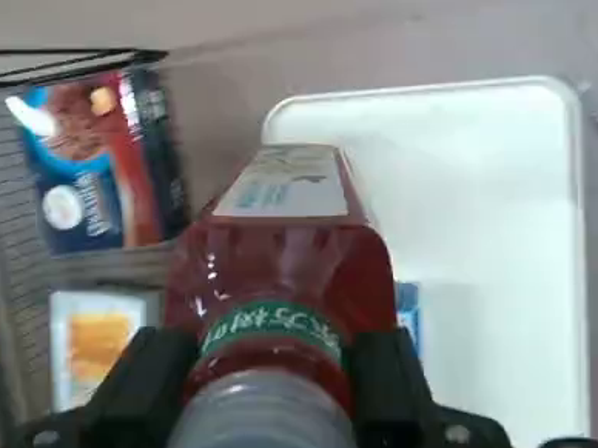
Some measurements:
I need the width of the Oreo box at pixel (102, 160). 5.0 inches, roughly.
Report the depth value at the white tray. 20.2 inches.
